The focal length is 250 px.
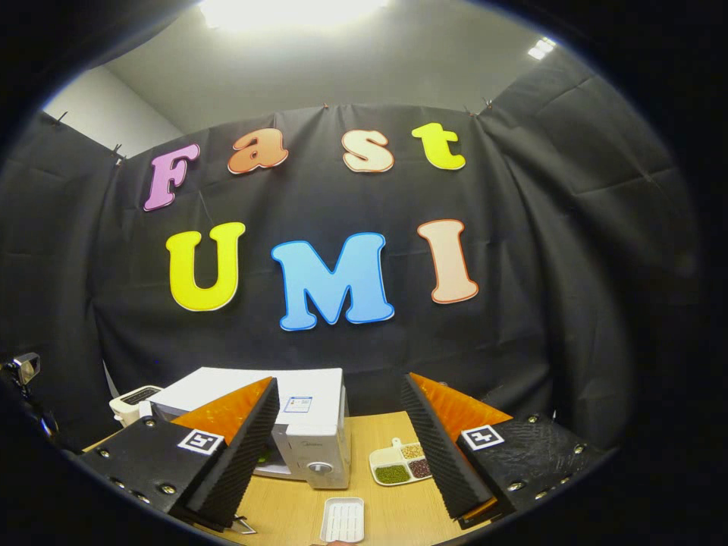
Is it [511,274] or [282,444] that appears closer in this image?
[282,444]

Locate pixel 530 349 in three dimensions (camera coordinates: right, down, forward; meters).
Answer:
(0.597, 0.293, 0.665)

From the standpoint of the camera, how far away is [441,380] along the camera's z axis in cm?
67.3

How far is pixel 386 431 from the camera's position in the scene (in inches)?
21.02

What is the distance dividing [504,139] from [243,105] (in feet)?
6.025

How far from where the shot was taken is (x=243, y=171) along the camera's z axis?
2.263 ft

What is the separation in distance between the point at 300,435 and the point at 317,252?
55.4 centimetres

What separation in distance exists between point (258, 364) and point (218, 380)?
198 mm

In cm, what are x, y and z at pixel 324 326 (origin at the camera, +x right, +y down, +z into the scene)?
(-11.2, 17.8, 68.4)

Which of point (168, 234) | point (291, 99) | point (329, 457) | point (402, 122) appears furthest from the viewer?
point (291, 99)

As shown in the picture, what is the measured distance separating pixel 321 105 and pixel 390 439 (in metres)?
1.354

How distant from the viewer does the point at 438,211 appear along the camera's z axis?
2.483 feet

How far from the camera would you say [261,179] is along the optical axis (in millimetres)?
698

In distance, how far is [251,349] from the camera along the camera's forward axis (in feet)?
2.120

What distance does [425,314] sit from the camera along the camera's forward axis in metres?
0.714

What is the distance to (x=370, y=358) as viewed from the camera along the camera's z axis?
680 mm

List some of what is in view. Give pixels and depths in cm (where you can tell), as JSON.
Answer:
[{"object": "worktop", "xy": [296, 508]}, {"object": "empty white tray", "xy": [343, 519]}, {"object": "microwave", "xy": [305, 425], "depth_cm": 30.1}]

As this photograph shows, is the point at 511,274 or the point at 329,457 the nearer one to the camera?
the point at 329,457
